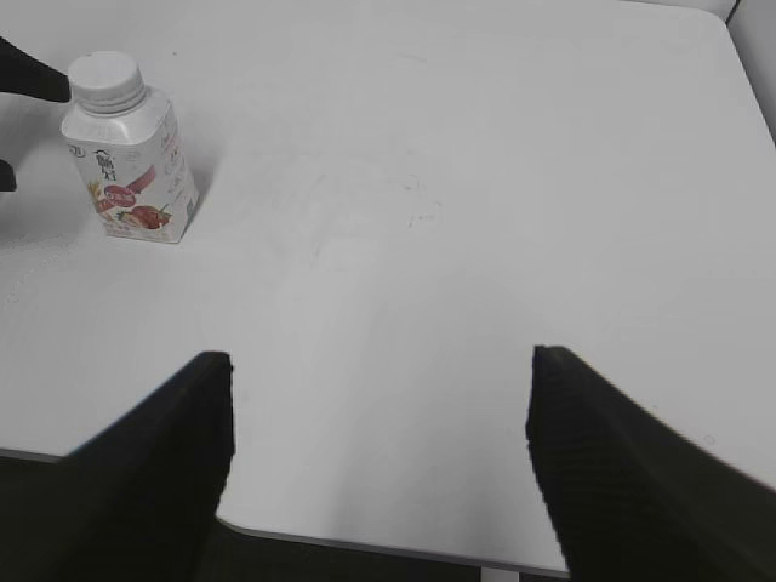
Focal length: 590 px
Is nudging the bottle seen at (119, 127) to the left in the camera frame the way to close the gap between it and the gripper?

no

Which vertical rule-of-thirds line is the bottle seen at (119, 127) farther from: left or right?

right

